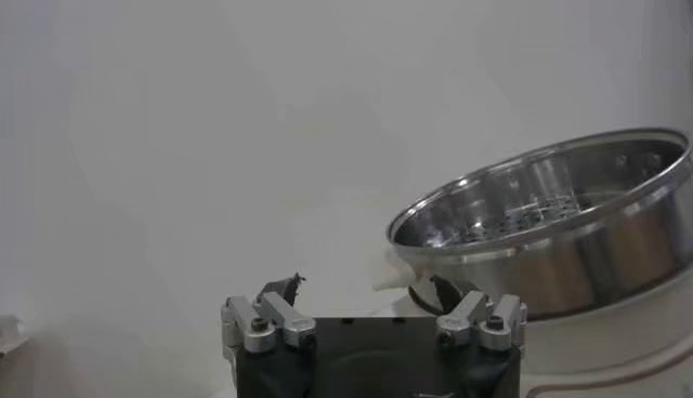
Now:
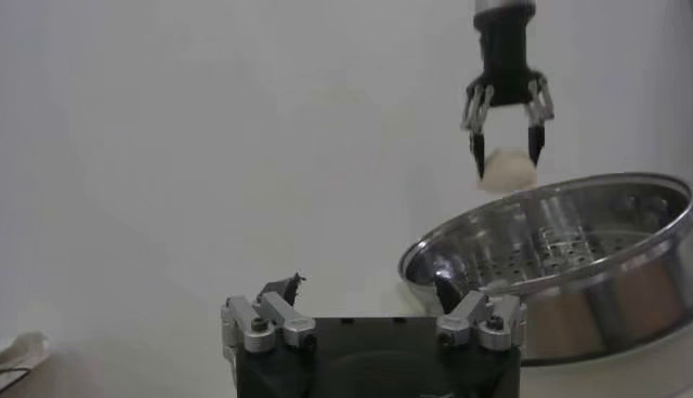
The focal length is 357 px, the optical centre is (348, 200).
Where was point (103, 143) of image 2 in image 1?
[74, 117]
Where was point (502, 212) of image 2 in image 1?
[494, 178]
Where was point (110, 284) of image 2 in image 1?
[90, 265]
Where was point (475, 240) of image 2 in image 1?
[467, 209]
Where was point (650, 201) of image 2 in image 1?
[642, 159]
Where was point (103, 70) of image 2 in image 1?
[70, 38]
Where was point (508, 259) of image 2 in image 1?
[499, 225]
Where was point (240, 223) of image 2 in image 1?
[224, 199]
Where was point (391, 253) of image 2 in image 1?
[380, 227]
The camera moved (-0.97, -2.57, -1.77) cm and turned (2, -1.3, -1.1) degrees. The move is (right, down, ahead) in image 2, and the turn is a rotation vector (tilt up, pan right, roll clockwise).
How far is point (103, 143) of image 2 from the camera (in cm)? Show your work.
Match in image 1: (74, 117)
Lens distortion: small
Without the rotation = (74, 117) rotated by (-2, 1.3, 1.1) degrees = (90, 126)
Parallax in y = 126 - 143 = -17 px
Pixels from centre = 126 - 200 = -74 px
Depth = (focal length * move down - pixels from centre * move ahead) / parallax = (357 * (-2.57) - (-74) * (-1.77)) / (-17) = (-917.49 - 130.98) / (-17) = -1048.47 / (-17) = 61.7 cm
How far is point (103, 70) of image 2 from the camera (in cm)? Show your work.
Match in image 1: (70, 38)
Lens distortion: small
Without the rotation = (70, 38) rotated by (-2, 1.3, 1.1) degrees = (90, 50)
Parallax in y = 50 - 70 = -20 px
Pixels from centre = 50 - 200 = -150 px
Depth = (focal length * move down - pixels from centre * move ahead) / parallax = (357 * (-2.57) - (-150) * (-1.77)) / (-20) = (-917.49 - 265.5) / (-20) = -1182.99 / (-20) = 59.1 cm
